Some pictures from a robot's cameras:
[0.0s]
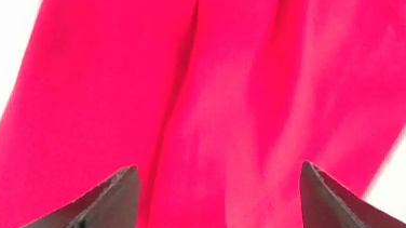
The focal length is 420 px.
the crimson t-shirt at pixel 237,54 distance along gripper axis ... 3.4 inches
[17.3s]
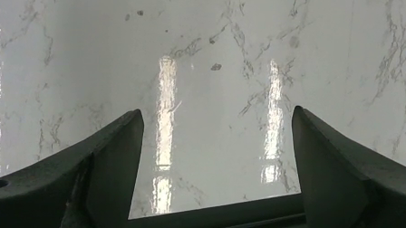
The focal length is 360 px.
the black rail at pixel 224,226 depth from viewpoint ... 14.2 inches
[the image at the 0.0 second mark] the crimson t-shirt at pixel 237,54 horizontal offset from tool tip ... 0.4 inches right
